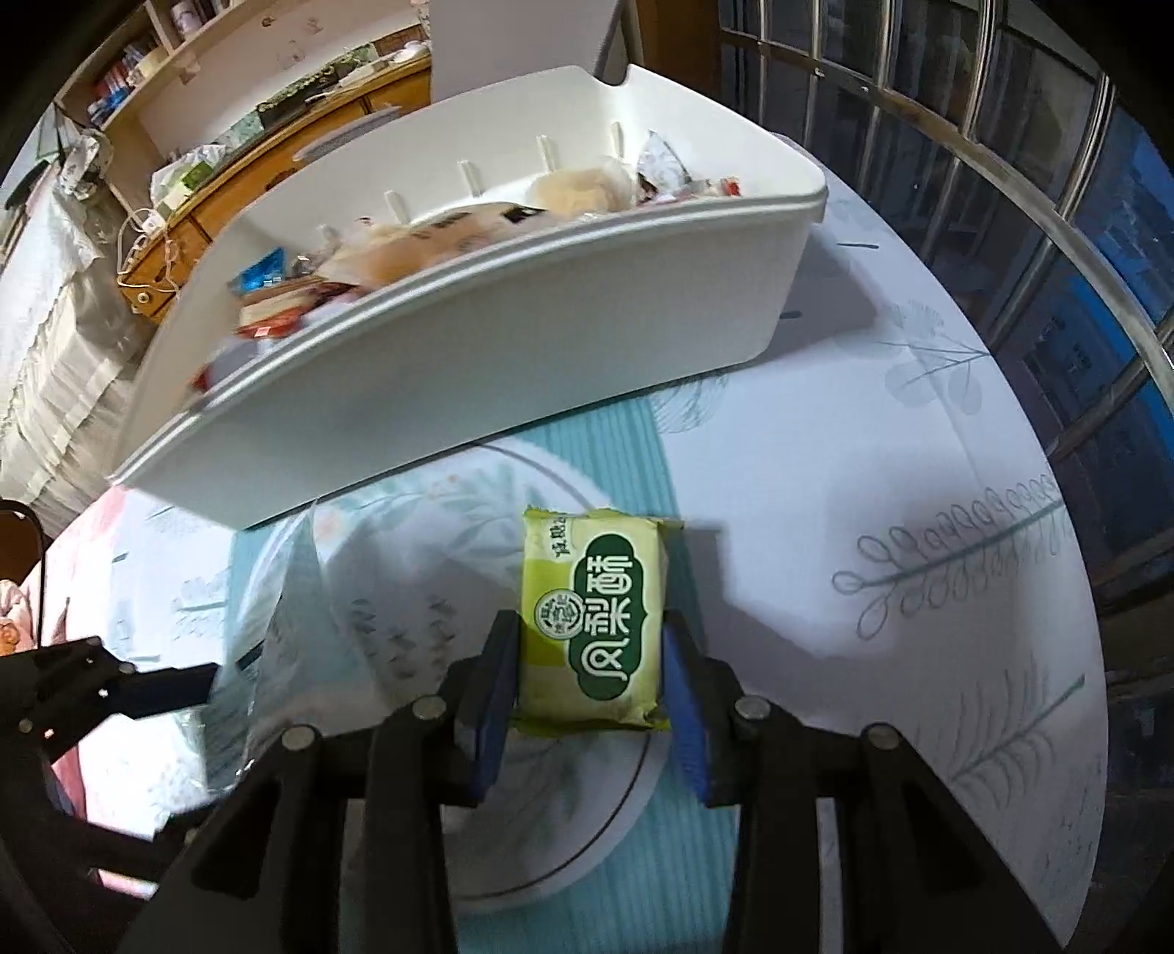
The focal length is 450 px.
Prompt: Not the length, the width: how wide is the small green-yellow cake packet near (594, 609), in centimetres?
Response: Somewhere near 3.7 cm.

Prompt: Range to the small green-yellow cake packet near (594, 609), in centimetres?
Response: Approximately 11.4 cm.

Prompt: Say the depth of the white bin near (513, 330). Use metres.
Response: Roughly 0.127 m.

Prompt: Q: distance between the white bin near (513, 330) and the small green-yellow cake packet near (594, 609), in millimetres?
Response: That's roughly 84 mm.

